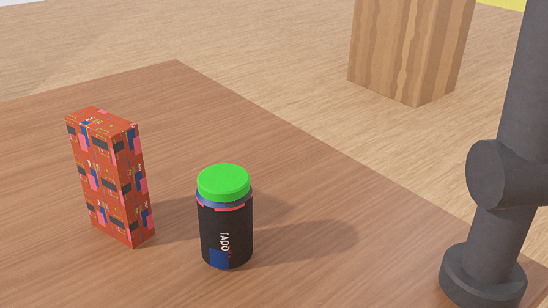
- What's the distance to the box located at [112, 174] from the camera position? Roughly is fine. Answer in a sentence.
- The range from the camera to the box located at [112, 174] is 535 millimetres.
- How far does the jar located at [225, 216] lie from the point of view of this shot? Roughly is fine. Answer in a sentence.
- The camera sees the jar located at [225, 216] at a depth of 512 millimetres.
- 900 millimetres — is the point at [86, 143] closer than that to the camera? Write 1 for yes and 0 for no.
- 1
